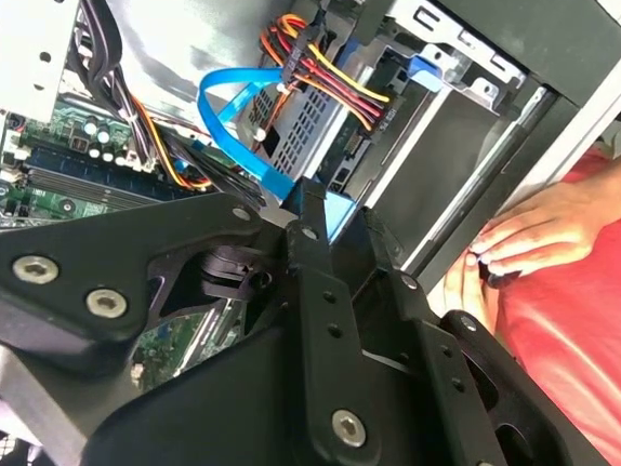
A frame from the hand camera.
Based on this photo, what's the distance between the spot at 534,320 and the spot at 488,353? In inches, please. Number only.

26.3

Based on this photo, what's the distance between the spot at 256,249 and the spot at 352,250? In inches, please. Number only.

1.8

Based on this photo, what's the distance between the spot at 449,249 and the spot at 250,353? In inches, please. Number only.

7.7

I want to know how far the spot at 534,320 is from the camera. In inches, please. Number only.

27.1

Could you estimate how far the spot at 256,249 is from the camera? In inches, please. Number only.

4.4

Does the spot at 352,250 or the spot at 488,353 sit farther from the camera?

spot at 352,250

